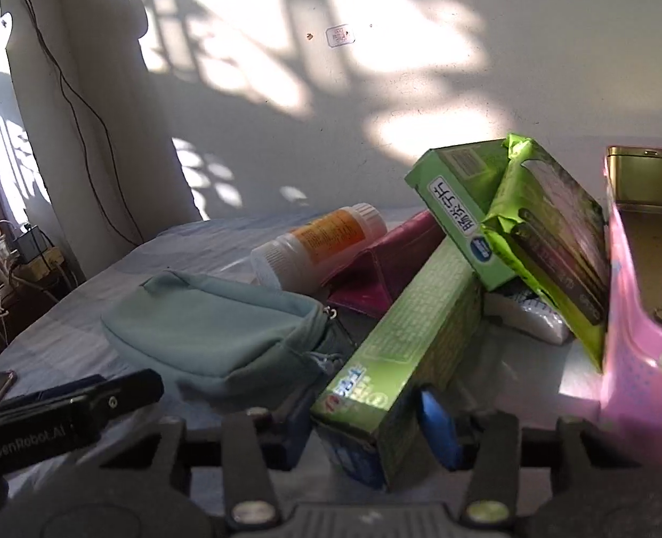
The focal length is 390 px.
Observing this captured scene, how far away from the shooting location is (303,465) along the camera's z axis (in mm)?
164

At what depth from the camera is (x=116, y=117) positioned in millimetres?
625

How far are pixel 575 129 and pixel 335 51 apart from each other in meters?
0.272

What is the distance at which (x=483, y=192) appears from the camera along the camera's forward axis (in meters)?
0.191

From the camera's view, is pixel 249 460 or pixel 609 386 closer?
pixel 249 460

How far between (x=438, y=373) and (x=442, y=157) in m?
0.108

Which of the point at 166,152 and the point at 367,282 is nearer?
the point at 367,282

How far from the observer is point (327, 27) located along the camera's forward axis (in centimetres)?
39.3

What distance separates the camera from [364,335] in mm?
239

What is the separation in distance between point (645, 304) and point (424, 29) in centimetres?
33.1

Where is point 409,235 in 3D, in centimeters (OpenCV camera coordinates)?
(4.8, -2.0, 23.8)

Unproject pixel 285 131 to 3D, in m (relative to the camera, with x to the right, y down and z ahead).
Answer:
(-0.061, -0.178, 0.493)

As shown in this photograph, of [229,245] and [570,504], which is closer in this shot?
[570,504]

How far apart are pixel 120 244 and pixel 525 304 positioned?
77.4 cm

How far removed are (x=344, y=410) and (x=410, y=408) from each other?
0.086 feet

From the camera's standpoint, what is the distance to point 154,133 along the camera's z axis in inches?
23.65

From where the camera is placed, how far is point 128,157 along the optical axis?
663mm

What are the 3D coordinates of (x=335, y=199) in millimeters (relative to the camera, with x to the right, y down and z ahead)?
(5, -91, 511)

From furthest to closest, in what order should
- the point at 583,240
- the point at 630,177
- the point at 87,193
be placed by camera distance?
1. the point at 87,193
2. the point at 630,177
3. the point at 583,240

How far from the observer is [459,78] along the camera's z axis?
0.361 metres

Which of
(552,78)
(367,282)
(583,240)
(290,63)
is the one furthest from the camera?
(290,63)

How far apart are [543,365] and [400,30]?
0.357 metres

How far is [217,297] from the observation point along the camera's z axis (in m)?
0.300
